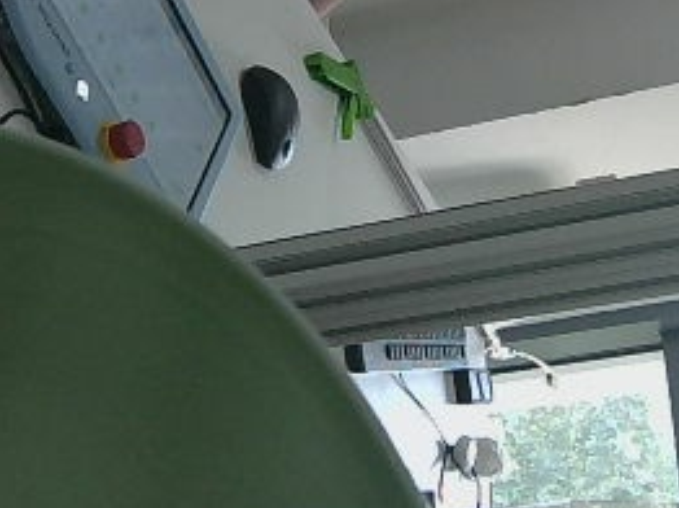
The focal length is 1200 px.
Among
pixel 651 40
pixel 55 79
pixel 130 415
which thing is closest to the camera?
pixel 130 415

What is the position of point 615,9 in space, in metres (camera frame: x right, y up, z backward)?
(0.581, 0.516, -2.481)

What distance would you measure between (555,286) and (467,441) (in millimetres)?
1157

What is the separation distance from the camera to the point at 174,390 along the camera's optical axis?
8.09 inches

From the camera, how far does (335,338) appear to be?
0.584 meters

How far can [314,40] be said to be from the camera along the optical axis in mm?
1437

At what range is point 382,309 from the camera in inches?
22.22

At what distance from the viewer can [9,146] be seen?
0.204m

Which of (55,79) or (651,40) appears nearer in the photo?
(55,79)

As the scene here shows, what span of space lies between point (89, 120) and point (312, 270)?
380 mm

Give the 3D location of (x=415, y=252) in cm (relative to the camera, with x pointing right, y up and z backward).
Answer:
(3.5, 0.1, -54.3)

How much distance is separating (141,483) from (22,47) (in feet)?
2.224

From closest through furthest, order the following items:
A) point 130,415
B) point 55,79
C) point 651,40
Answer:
point 130,415 → point 55,79 → point 651,40

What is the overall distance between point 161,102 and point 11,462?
0.814m

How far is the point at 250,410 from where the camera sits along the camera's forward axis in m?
0.207

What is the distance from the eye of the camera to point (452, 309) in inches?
21.99

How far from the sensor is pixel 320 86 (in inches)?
55.81

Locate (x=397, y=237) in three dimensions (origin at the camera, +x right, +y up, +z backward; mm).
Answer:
(27, 8, -550)

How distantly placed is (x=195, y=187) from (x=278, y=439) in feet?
2.706

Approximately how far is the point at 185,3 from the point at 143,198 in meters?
0.874

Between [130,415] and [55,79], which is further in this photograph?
[55,79]

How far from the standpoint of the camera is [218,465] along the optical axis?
20.5cm
